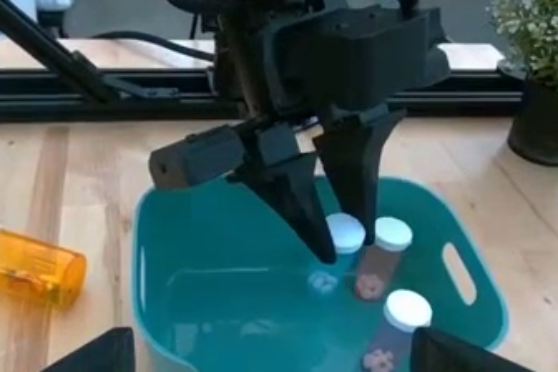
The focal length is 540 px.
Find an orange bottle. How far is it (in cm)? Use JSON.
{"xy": [25, 264], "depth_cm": 35.0}
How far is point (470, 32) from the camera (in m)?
2.726
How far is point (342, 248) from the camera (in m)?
0.314
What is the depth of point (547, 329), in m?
0.386
